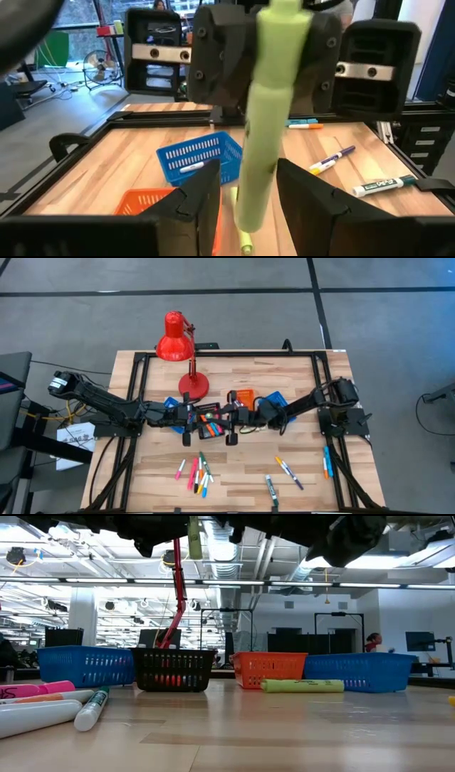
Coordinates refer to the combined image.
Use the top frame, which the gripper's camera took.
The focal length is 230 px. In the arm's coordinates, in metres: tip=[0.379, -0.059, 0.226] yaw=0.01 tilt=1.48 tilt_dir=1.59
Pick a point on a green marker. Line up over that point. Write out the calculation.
Green marker: pixel (266, 120)
Where the gripper would land: (250, 170)
Error right in the image ≈ 0.008 m
Error up in the image ≈ -0.002 m
Image right, in the arm's axes = (cos(yaw), sin(yaw)) = (cos(0.01), sin(0.01)) = (1.000, 0.010)
Image up, in the arm's axes = (-sin(yaw), cos(yaw)) = (-0.010, 1.000)
Move = error right * image right + error up * image up = 0.008 * (1.000, 0.010) + (-0.002) * (-0.010, 1.000) = (0.008, -0.002) m
Target = tip + move = (0.379, -0.059) + (0.008, -0.002) = (0.387, -0.061) m
Length of the move = sqrt(0.008^2 + (-0.002)^2) = 0.008 m
Lined up to begin with (within 0.02 m)? 0.008 < 0.02, so yes
